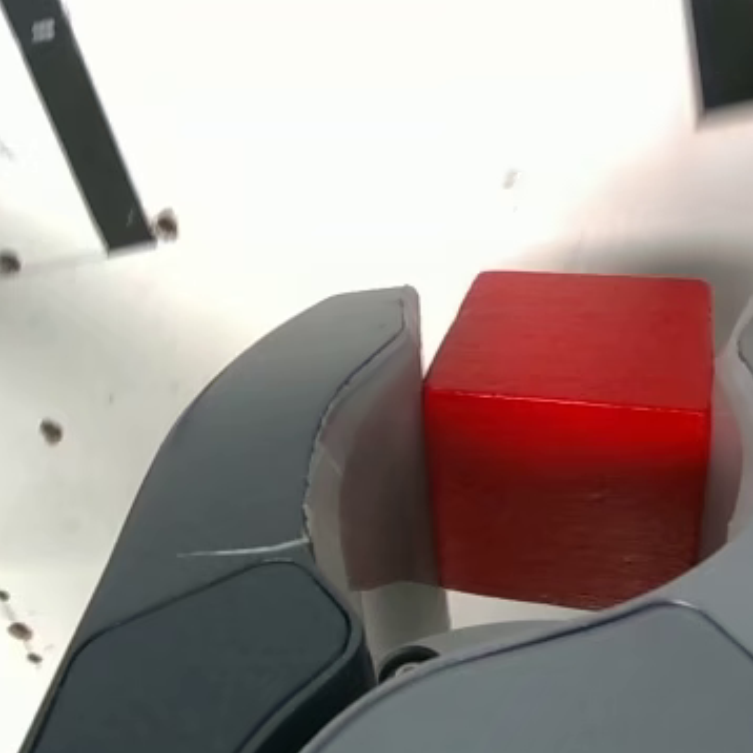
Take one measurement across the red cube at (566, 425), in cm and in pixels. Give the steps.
Physical size ≈ 5.4 cm
Edges: (559, 605), (573, 273)
Size in pixels = √((573 - 559)² + (605 - 273)²) = 332 px
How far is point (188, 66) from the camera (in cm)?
23.7
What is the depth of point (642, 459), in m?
0.112
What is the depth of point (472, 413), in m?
0.116
